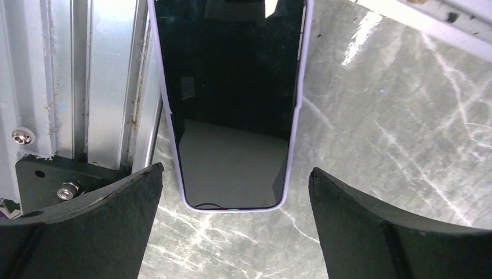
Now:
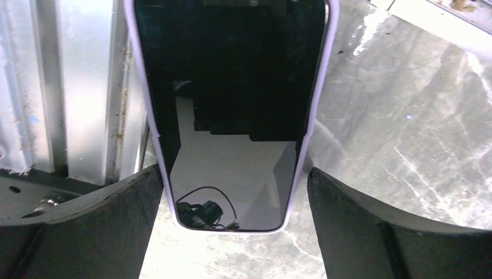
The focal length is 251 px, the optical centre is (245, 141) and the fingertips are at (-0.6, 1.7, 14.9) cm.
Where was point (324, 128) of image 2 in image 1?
[312, 105]
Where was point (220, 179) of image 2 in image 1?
[224, 155]
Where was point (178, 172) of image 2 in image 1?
[186, 150]
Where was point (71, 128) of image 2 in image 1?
[92, 116]
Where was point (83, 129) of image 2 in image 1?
[103, 117]
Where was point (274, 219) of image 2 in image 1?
[274, 195]
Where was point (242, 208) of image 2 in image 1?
[244, 184]
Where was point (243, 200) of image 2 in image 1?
[245, 176]
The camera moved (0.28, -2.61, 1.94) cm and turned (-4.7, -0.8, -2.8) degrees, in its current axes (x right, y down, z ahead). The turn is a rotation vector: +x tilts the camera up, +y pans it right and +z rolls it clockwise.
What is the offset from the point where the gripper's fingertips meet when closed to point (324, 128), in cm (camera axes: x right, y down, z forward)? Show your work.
Match in image 1: (312, 105)
Lens distortion: small
With the camera's turn undone = (312, 105) rotated by (4.7, 0.8, 2.8) degrees = (319, 87)
Parallax in y = 87 - 128 = -41 px
Pixels from centre = 87 - 141 = -54 px
Depth = (focal length × move down - pixels from centre × move ahead) / parallax = (251 × (-2.61) - (-54) × 1.94) / (-41) = (-655.11 - (-104.76)) / (-41) = -550.35 / (-41) = 13.4 cm
Right of the camera = (x - centre x) × depth / focal length = (324 - 245) × 13.4 / 251 = 4.2 cm
Down from the camera = (y - centre y) × depth / focal length = (128 - 141) × 13.4 / 251 = -0.7 cm
From the fingertips = (right, down, depth) - fingertips = (4.2, -0.7, 13.4) - (-0.6, 1.7, 14.9) = (4.8, -2.4, -1.5) cm
Would closing now pinch that exact spot? no
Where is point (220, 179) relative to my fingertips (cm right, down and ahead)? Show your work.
Match in image 1: (224, 155)
Lens distortion: small
With the camera's turn undone = (224, 155) rotated by (4.7, 0.8, 2.8) degrees = (227, 133)
Parallax in y = 133 - 179 = -46 px
Pixels from centre = 133 - 141 = -8 px
Depth = (focal length × move down - pixels from centre × move ahead) / parallax = (251 × (-2.61) - (-8) × 1.94) / (-46) = (-655.11 - (-15.52)) / (-46) = -639.59 / (-46) = 13.9 cm
Right of the camera = (x - centre x) × depth / focal length = (220 - 245) × 13.9 / 251 = -1.4 cm
Down from the camera = (y - centre y) × depth / focal length = (179 - 141) × 13.9 / 251 = 2.1 cm
From the fingertips = (right, down, depth) - fingertips = (-1.4, 2.1, 13.9) - (-0.6, 1.7, 14.9) = (-0.8, 0.4, -1.0) cm
Would closing now pinch that exact spot? yes
